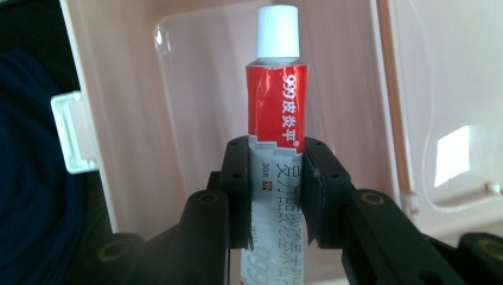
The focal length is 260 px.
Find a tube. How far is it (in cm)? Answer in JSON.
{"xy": [277, 74], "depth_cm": 8.2}
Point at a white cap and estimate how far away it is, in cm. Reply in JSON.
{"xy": [278, 16], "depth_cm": 8.3}
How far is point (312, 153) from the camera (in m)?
0.091
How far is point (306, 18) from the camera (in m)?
0.249
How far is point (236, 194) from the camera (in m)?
0.076
